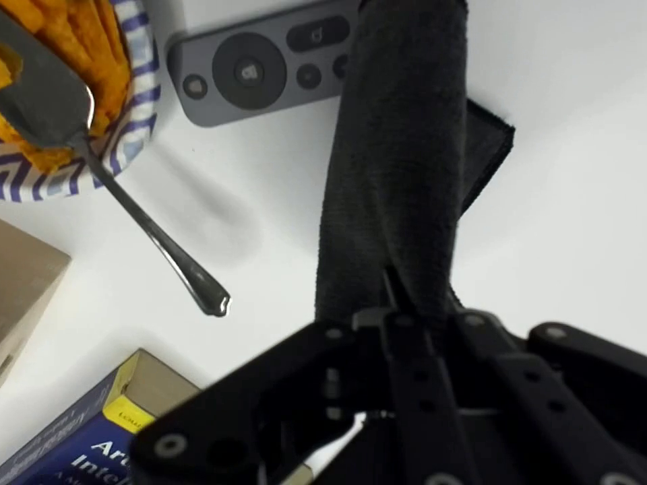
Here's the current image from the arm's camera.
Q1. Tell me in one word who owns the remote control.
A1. Unknown

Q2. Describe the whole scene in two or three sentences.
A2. A black robotic gripper is holding a dark cloth above a white surface. Around it are a grey remote control, a patterned bowl of orange food with a metal utensil in it, and a blue and yellow book. A plain brown object is partly visible at the left edge.

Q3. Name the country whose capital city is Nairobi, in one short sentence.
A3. Nairobi is the capital of Kenya.

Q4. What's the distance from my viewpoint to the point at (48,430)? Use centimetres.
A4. 39.2

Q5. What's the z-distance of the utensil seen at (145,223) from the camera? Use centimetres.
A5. 25.6

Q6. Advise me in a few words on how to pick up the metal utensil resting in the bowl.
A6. Grip the handle and lift gently.

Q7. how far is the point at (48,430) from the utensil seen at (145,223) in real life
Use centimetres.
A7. 24.6

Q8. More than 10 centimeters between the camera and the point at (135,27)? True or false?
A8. True

